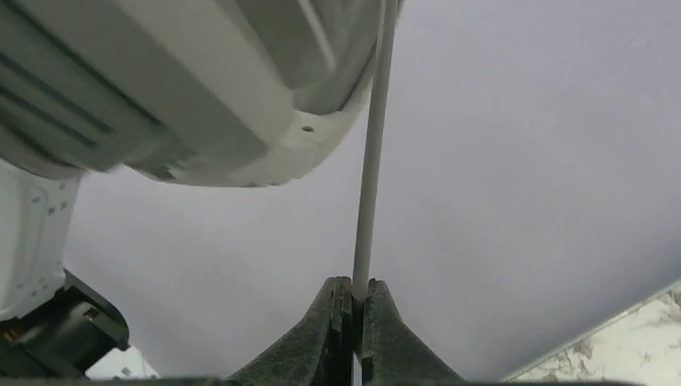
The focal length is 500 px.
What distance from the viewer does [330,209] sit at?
0.66 m

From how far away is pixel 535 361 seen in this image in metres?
0.60

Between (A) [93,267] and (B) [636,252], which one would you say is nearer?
(B) [636,252]

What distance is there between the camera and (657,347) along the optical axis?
1.611 ft

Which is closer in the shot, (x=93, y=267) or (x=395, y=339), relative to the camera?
(x=395, y=339)

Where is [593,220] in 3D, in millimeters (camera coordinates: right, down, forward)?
(319, 35, 611)

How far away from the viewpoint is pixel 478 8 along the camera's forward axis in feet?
1.93

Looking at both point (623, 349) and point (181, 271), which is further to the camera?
point (181, 271)

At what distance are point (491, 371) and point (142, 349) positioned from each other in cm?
50.9

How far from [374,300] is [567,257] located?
1.914 feet

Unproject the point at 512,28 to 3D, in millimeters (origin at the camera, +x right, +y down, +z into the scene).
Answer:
(201, -192, 586)

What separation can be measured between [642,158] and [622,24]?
6.24 inches

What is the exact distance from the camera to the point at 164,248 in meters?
0.71

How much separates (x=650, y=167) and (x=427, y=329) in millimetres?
350

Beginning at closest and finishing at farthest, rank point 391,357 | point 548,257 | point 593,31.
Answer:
point 391,357 → point 593,31 → point 548,257

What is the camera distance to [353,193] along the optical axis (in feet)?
2.14

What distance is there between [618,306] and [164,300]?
0.62 metres

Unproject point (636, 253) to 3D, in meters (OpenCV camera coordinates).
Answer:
(0.377, 0.076, 0.609)

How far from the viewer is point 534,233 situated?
0.63 meters

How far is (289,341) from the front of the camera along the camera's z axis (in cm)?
9.5

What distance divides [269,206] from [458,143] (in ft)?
0.85

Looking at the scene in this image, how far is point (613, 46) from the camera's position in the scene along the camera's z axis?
0.57 meters

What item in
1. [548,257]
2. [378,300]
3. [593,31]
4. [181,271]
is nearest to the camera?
[378,300]
